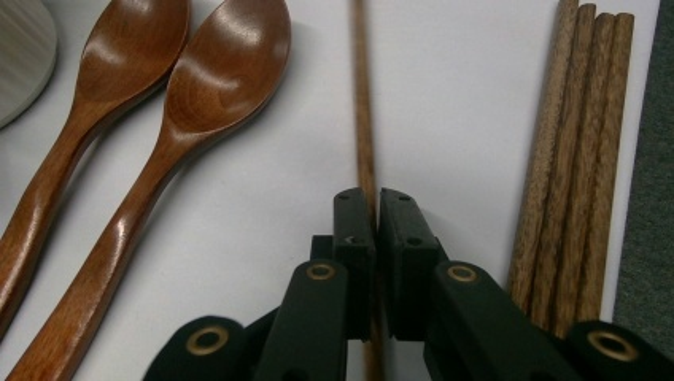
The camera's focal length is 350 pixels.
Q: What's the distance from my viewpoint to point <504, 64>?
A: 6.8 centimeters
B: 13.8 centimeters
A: B
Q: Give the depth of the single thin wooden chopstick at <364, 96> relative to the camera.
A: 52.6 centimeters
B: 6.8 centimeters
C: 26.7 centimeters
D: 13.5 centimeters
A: D
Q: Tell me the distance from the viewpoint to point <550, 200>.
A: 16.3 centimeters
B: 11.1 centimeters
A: B
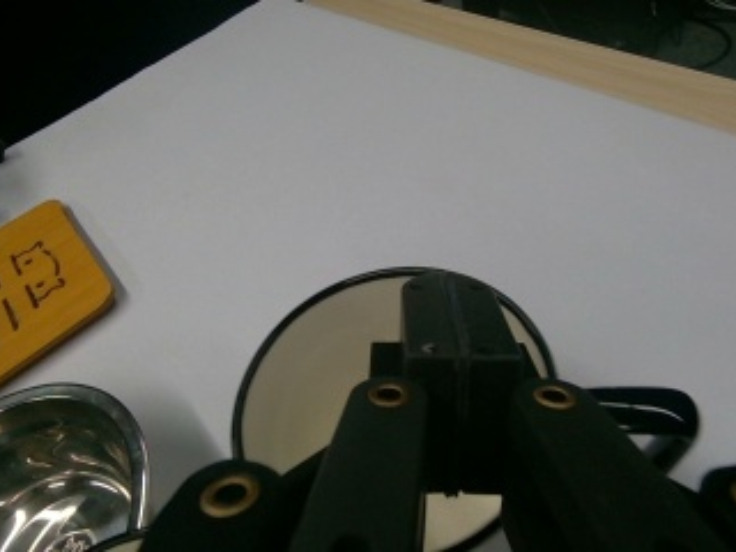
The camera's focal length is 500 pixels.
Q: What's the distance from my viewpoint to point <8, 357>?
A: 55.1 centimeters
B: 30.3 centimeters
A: B
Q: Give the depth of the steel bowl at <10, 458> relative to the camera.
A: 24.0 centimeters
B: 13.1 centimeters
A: A
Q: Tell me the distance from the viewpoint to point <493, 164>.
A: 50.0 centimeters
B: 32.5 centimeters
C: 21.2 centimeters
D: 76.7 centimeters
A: B
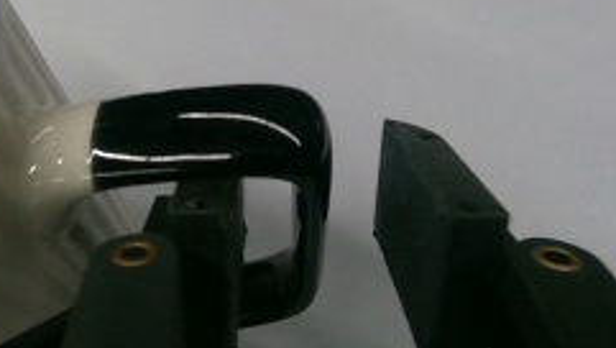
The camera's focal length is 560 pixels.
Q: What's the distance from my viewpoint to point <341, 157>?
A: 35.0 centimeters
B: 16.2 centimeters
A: B
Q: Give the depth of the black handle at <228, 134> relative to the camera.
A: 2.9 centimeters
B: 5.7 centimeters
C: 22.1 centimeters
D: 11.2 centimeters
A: B
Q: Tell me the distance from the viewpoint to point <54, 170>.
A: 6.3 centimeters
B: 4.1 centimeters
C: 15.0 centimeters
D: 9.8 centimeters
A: A
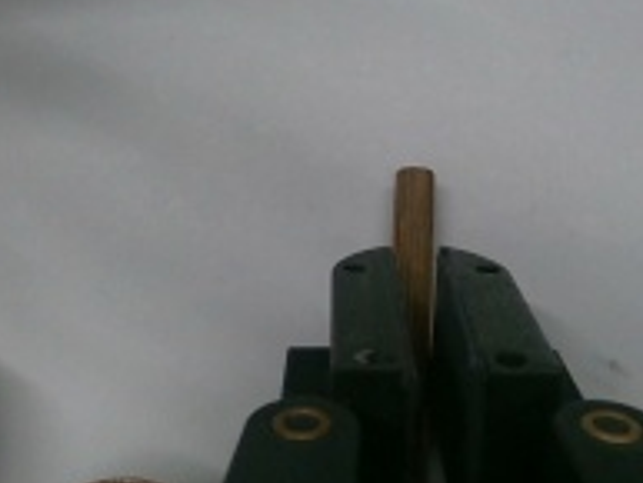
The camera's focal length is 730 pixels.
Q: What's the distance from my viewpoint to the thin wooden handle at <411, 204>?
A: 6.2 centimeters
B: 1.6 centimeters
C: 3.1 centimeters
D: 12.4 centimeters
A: D
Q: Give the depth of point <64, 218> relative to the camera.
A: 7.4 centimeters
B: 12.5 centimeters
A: B
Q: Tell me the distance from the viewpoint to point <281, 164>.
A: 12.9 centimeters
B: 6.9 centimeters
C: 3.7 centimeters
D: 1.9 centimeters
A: A
